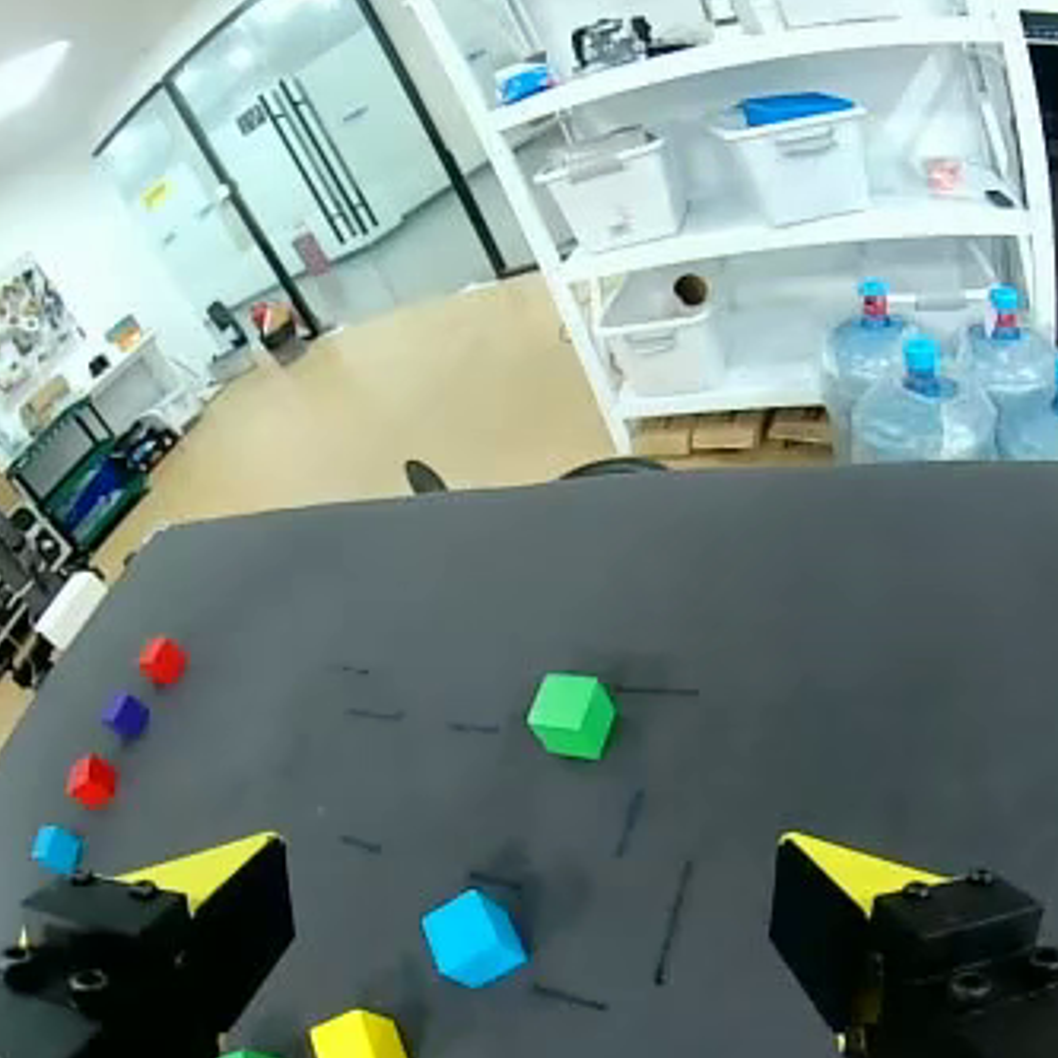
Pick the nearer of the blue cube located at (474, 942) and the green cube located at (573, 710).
the blue cube
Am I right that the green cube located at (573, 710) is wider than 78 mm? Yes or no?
no
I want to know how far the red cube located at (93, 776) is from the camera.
about 45.2 cm
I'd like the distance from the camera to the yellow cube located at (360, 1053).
about 23.1 cm
